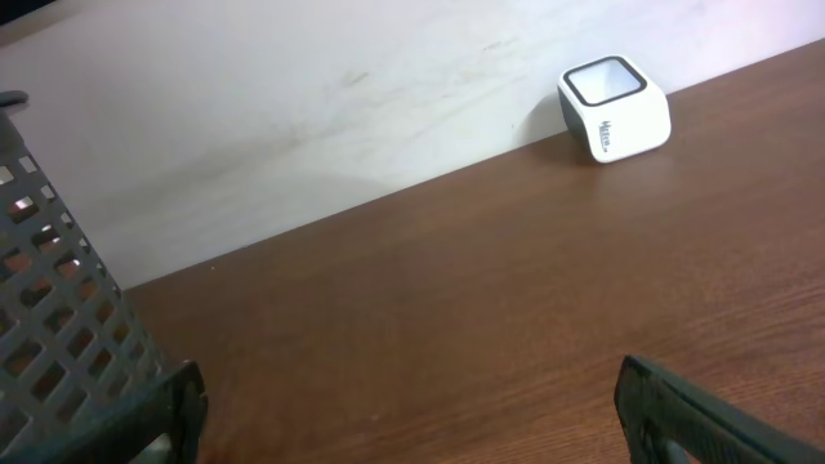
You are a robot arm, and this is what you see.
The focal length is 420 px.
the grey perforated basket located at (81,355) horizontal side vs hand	Left
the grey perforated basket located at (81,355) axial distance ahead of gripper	154 millimetres
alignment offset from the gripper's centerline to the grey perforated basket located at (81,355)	235 millimetres to the left, 134 millimetres down
